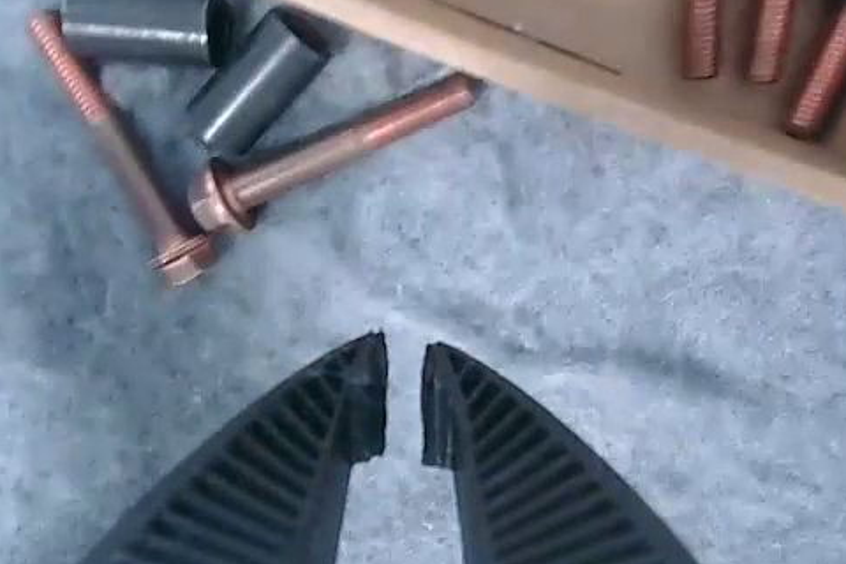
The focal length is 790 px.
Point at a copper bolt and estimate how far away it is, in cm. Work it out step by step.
Position in the image: (184, 256)
Edge pixels: (33, 38), (195, 275)
Size in the image = √((195 - 33)² + (275 - 38)²) = 287 px
True size ≈ 7.4 cm
Distance = focal length × true size / size in the image = 790 × 7.4 / 287 = 20.4 cm
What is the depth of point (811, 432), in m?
0.217
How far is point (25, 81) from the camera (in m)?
0.216
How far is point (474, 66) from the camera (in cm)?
16.0
